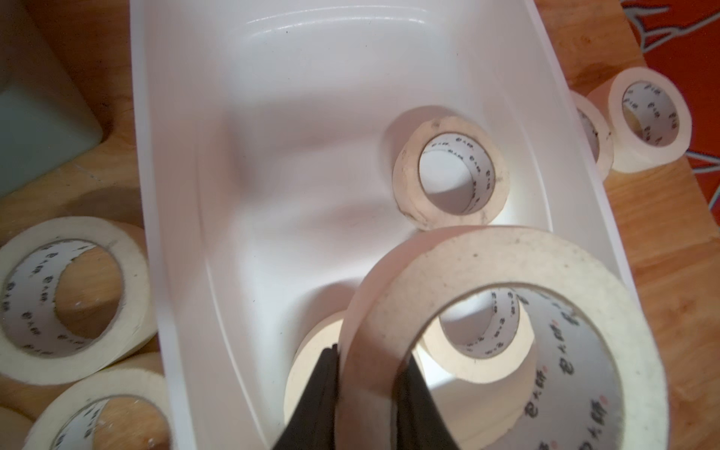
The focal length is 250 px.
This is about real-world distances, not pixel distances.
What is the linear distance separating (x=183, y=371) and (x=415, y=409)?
14.6 centimetres

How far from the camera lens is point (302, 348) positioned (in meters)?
0.209

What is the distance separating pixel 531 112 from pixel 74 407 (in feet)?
1.448

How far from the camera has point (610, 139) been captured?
288 mm

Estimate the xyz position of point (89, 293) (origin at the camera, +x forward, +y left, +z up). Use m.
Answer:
(0.219, 0.239, -0.061)

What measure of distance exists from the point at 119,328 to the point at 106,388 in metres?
0.039

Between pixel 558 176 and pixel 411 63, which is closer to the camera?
pixel 558 176

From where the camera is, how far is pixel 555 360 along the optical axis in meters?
0.105

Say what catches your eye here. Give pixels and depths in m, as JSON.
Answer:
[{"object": "storage box", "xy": [272, 117], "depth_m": 0.265}]

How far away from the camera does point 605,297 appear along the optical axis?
8.2cm

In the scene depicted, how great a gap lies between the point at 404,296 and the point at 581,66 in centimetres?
45.3

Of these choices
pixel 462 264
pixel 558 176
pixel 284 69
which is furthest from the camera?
pixel 284 69

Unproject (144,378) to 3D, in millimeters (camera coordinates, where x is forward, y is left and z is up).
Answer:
(187, 163, -111)

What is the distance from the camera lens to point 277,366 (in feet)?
0.754

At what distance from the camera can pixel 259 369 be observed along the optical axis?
22.6cm

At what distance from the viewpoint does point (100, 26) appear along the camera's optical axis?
25.5 cm

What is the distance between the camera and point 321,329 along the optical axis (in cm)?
21.2

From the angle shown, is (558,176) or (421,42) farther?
(421,42)
